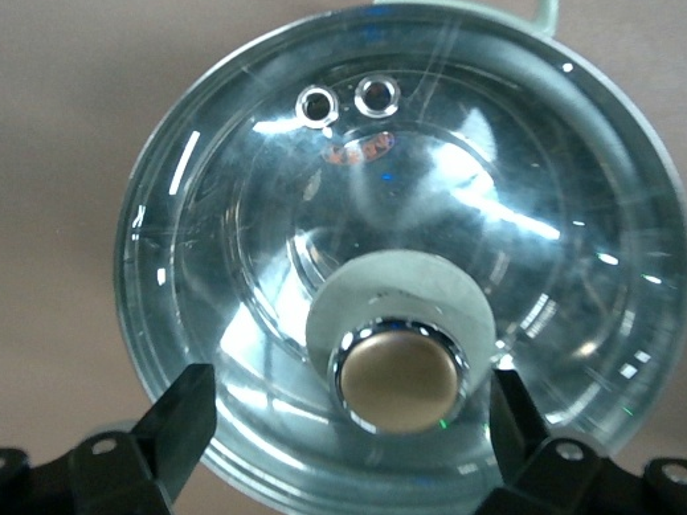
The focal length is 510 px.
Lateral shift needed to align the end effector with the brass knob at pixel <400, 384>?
1.5 cm right.

